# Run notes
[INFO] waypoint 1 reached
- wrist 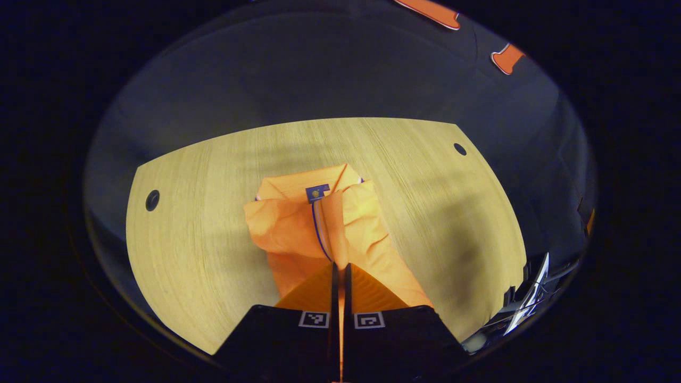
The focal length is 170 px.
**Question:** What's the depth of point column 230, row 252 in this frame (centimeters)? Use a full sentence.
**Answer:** Point column 230, row 252 is at a depth of 22.4 centimetres.

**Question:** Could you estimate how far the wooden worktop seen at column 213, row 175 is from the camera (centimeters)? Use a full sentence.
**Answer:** The camera sees the wooden worktop seen at column 213, row 175 at a depth of 28.3 centimetres.

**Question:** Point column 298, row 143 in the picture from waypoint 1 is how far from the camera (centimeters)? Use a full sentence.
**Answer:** Point column 298, row 143 in the picture from waypoint 1 sits 34.5 centimetres from the camera.

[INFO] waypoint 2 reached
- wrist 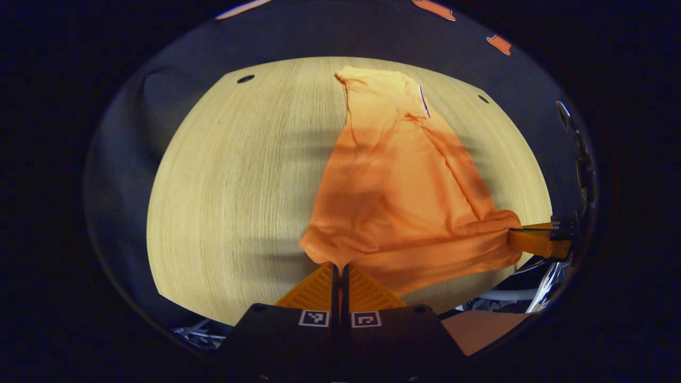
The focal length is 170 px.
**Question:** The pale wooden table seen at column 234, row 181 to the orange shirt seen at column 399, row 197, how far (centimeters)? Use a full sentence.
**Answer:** The actual distance between the pale wooden table seen at column 234, row 181 and the orange shirt seen at column 399, row 197 is close to 23.5 centimetres.

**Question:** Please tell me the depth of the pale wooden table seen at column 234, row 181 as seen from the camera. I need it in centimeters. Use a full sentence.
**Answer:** Looking through the camera, the pale wooden table seen at column 234, row 181 is about 21.9 centimetres away.

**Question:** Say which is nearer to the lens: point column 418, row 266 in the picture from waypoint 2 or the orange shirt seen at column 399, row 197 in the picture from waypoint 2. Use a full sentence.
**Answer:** Of the orange shirt seen at column 399, row 197 in the picture from waypoint 2 and point column 418, row 266 in the picture from waypoint 2, the one nearer the lens is point column 418, row 266 in the picture from waypoint 2.

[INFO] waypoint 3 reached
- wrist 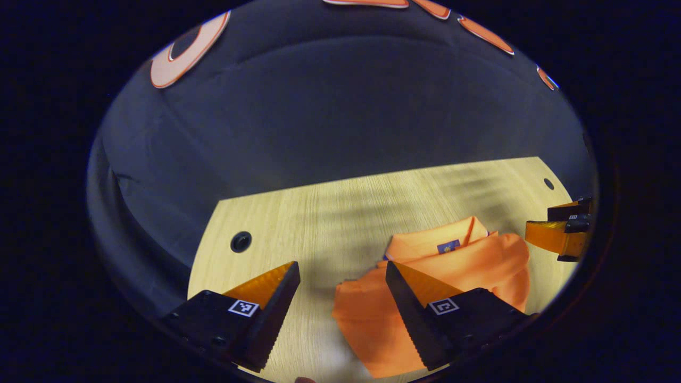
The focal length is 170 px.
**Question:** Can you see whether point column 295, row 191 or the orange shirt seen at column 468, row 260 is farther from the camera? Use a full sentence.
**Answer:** From the camera's viewpoint, the farther of point column 295, row 191 and the orange shirt seen at column 468, row 260 is point column 295, row 191.

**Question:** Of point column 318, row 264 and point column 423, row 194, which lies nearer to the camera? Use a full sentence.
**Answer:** Measured from the camera, the closer of point column 318, row 264 and point column 423, row 194 is point column 318, row 264.

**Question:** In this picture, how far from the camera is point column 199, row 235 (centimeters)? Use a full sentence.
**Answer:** From where the picture was taken, point column 199, row 235 is about 41.9 centimetres away.

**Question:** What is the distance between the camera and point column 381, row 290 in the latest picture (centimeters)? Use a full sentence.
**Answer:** Point column 381, row 290 in the latest picture has a depth from the camera of 19.4 centimetres.

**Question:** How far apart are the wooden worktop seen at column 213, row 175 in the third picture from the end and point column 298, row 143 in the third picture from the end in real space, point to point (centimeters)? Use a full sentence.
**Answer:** A string stretched from the wooden worktop seen at column 213, row 175 in the third picture from the end to point column 298, row 143 in the third picture from the end would measure 20.4 centimetres.

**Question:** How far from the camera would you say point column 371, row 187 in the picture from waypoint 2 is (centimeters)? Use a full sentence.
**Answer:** Along the camera's viewing axis, point column 371, row 187 in the picture from waypoint 2 is 21.0 centimetres out.

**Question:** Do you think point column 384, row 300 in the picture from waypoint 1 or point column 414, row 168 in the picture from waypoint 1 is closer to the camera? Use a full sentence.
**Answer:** Of point column 414, row 168 in the picture from waypoint 1 and point column 384, row 300 in the picture from waypoint 1, the one nearer the lens is point column 384, row 300 in the picture from waypoint 1.

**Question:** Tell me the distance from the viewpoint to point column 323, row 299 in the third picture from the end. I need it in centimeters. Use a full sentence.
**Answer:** From the lens, point column 323, row 299 in the third picture from the end is about 8.7 centimetres away.

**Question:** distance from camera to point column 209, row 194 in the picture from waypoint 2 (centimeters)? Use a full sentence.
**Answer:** Along the camera's viewing axis, point column 209, row 194 in the picture from waypoint 2 is 20.9 centimetres out.

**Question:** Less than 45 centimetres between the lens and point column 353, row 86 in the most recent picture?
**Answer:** Yep

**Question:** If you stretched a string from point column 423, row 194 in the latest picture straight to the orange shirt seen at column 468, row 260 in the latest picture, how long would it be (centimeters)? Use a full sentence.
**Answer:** The direct distance between point column 423, row 194 in the latest picture and the orange shirt seen at column 468, row 260 in the latest picture works out to 17.2 centimetres.

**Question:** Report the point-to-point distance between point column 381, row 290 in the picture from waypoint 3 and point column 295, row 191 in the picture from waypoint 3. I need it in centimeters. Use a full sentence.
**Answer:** The vector from point column 381, row 290 in the picture from waypoint 3 to point column 295, row 191 in the picture from waypoint 3 has a length of 29.5 centimetres.

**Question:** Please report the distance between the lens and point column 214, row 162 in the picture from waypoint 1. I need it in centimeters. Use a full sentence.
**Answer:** The distance between the camera and point column 214, row 162 in the picture from waypoint 1 comes out to 29.7 centimetres.

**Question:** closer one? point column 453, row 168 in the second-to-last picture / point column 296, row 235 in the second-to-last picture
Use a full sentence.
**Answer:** In the comparison between point column 453, row 168 in the second-to-last picture and point column 296, row 235 in the second-to-last picture, the closer to the camera is point column 296, row 235 in the second-to-last picture.

